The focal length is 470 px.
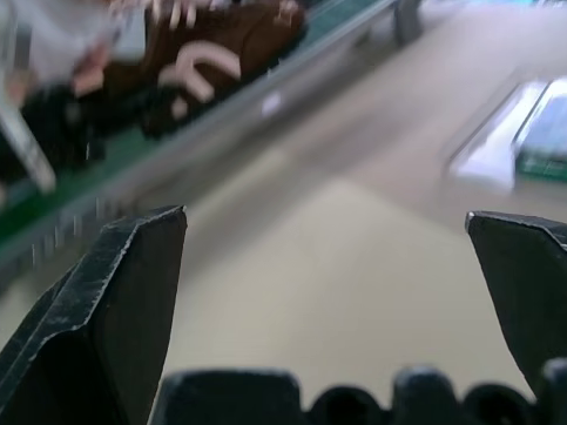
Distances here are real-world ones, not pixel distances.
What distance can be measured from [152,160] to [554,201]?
33.3 centimetres

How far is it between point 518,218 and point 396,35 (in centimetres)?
56.7

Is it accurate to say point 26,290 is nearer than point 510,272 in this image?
No

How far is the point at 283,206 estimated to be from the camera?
42.5 centimetres

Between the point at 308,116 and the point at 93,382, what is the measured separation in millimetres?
493

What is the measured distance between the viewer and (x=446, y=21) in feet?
1.972

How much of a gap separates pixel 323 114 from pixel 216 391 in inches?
19.51

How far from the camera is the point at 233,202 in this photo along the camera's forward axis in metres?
0.455

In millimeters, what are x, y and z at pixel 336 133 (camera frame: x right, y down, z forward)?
(56, -84, 488)

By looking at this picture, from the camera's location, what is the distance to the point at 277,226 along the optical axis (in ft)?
1.339

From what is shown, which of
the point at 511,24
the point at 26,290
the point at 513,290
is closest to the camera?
the point at 513,290

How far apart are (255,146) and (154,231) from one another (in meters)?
0.441

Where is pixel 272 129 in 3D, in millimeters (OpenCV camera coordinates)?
(-12, -96, 534)

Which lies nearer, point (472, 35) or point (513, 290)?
point (513, 290)

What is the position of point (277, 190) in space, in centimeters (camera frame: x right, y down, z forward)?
(-0.6, -2.1, 44.6)

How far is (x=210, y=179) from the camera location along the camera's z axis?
19.60 inches

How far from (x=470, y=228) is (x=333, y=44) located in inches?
18.27

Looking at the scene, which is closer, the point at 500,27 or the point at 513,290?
the point at 513,290

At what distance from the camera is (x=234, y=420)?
0.153 feet

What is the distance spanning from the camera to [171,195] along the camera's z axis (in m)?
0.496

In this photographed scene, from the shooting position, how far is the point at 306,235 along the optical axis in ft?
1.264

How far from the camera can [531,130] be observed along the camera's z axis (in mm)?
347

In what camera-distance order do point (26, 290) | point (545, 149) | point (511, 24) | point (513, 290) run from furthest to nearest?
point (511, 24)
point (26, 290)
point (545, 149)
point (513, 290)
